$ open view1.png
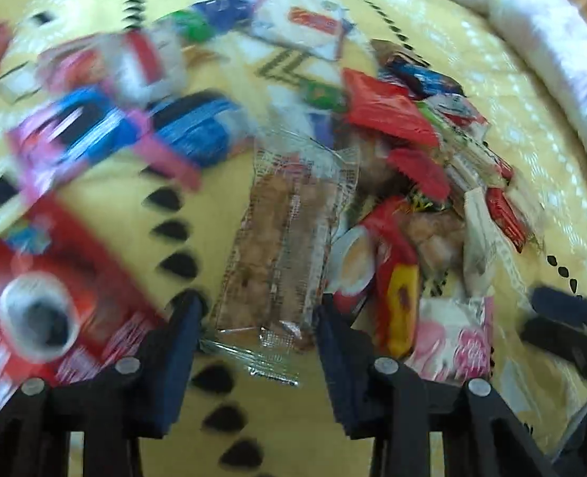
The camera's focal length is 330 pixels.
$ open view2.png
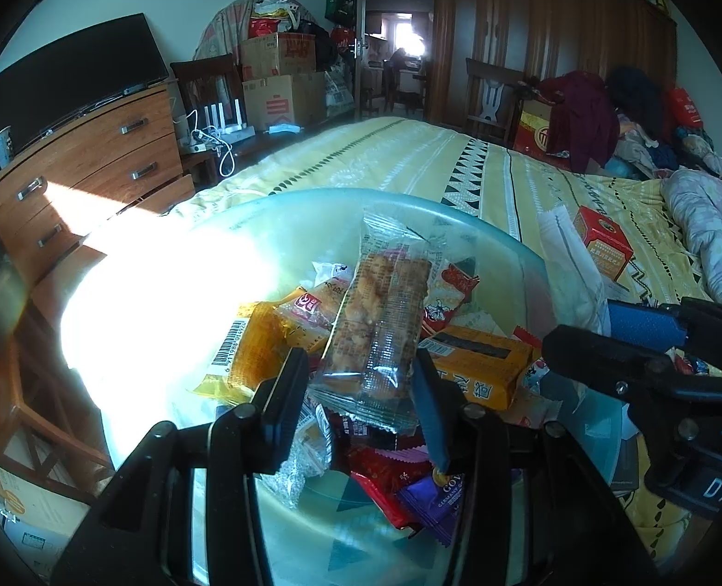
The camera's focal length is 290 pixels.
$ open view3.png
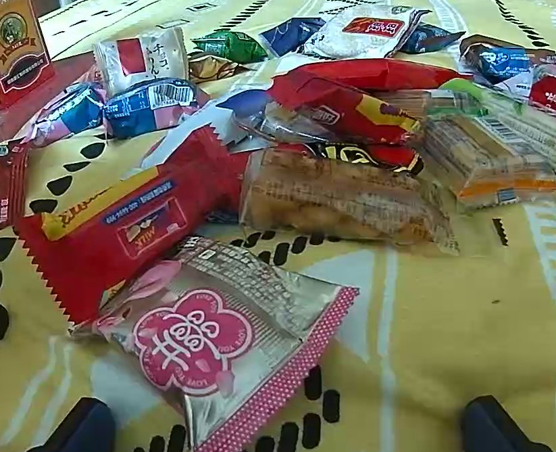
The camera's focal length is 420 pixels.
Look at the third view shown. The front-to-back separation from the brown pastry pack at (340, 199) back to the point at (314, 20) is 23.6 centimeters.
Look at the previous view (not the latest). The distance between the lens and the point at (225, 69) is 107.4 centimeters.
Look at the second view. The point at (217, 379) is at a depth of 16.8 centimeters.
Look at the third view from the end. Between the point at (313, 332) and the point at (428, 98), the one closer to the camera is the point at (313, 332).
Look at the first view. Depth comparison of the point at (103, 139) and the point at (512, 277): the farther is the point at (512, 277).
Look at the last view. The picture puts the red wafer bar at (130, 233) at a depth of 12.7 centimeters.
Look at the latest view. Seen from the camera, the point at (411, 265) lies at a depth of 12.4 centimeters.
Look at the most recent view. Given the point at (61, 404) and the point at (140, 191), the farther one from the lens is the point at (140, 191).
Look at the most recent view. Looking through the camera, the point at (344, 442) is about 8.0 centimeters away.
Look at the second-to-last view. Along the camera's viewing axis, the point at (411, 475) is 15.7 centimeters out.
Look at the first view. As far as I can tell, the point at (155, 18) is 21.8 centimeters from the camera.
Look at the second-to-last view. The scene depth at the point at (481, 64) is 129.2 centimeters.
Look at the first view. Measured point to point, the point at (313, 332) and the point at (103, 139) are 13.0 centimeters apart.
